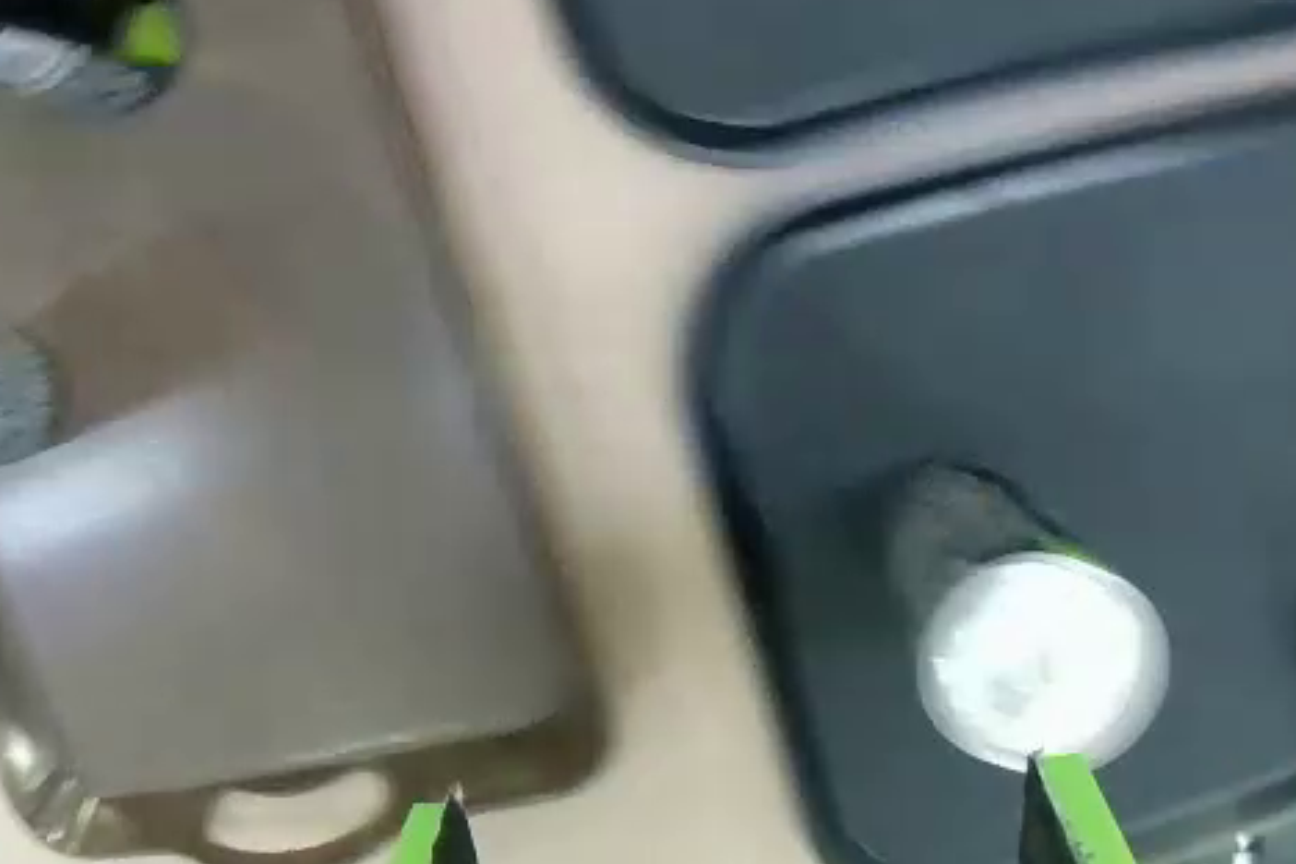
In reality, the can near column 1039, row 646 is 53 millimeters wide.
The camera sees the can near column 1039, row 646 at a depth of 220 millimeters.
